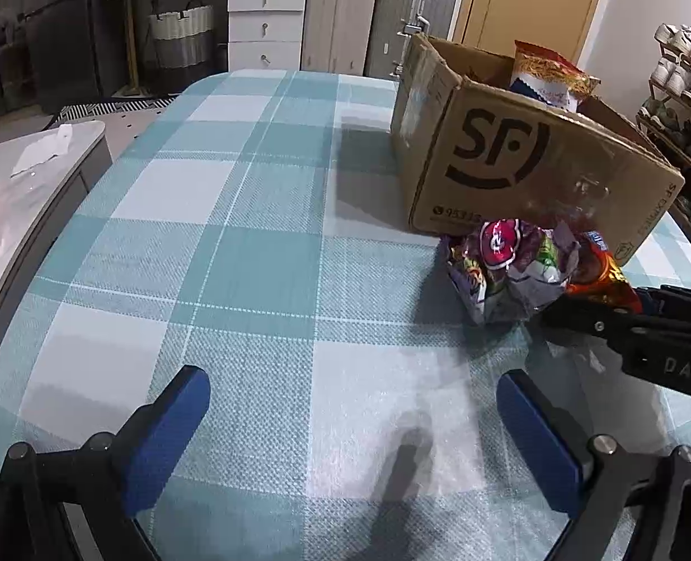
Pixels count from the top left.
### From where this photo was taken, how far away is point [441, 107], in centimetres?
16.1 cm

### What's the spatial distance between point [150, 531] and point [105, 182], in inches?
10.1 in

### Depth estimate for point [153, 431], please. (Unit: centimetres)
7.1 cm

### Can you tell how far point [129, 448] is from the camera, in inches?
2.5 in

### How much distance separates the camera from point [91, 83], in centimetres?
122.2 cm

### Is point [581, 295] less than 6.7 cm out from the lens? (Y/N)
N

